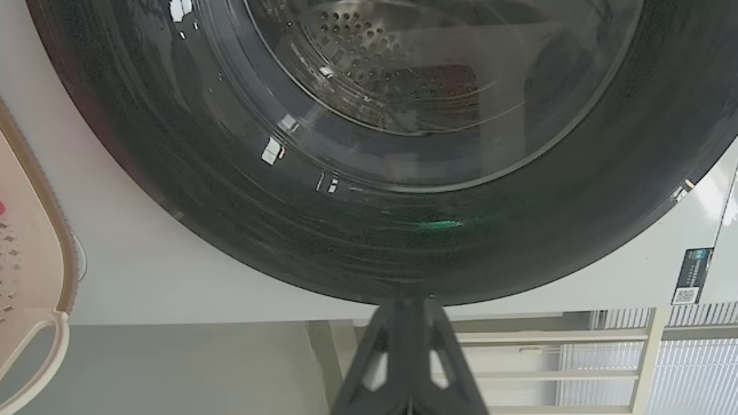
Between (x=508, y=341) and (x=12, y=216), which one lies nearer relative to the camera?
(x=12, y=216)

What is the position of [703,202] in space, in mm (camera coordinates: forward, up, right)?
(452, 4, 284)

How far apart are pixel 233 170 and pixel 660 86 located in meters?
0.315

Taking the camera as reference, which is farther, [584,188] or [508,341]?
[508,341]

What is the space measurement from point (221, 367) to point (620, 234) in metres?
0.915

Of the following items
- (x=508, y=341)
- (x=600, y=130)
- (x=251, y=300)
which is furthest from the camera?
(x=508, y=341)

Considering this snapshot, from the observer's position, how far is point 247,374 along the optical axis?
124.3 centimetres

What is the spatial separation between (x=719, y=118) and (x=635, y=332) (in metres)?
1.540

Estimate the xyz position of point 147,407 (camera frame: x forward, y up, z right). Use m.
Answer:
(0.859, -0.313, -0.343)

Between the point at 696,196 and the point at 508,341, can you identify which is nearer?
the point at 696,196

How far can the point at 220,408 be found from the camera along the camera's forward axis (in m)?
1.104

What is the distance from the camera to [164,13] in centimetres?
40.1

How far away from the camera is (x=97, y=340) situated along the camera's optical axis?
2.518ft

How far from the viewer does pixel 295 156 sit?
0.463 metres

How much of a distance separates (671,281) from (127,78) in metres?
0.486

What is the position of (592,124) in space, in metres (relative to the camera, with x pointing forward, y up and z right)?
(0.403, 0.060, 0.164)

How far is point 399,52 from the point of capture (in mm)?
448

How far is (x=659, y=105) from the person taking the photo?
0.377 meters

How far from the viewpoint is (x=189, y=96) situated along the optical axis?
42.4cm

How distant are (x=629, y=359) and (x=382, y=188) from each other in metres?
1.657

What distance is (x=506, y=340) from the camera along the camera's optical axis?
1.844m

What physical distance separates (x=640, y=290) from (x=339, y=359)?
132.4 centimetres

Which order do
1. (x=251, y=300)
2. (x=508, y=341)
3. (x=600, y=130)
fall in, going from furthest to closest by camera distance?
(x=508, y=341)
(x=251, y=300)
(x=600, y=130)
